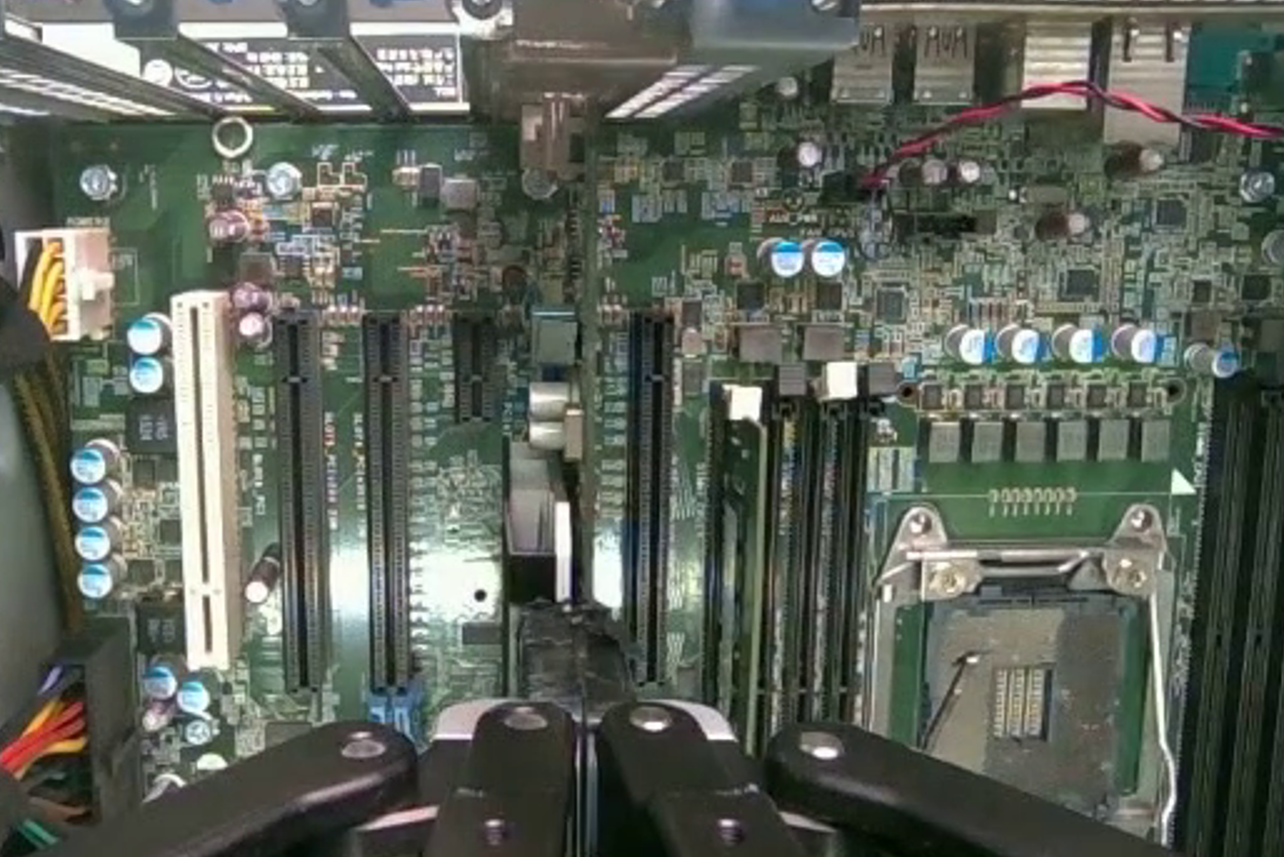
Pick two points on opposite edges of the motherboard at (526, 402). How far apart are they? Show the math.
Real size ≈ 27.4 cm
Edge pixels: (72, 382), (1213, 433)
Apparent size = √((1213 − 72)² + (433 − 382)²) = 1142 px
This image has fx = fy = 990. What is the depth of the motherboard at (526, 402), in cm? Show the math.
Distance = focal length × real size / apparent size = 990 × 27.4 / 1142 = 23.8 cm
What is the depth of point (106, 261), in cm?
22.0
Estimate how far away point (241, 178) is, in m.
0.223
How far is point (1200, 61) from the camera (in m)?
0.220
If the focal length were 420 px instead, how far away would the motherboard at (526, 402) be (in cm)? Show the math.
Distance = focal length × real size / apparent size = 420 × 27.4 / 1142 = 10.1 cm
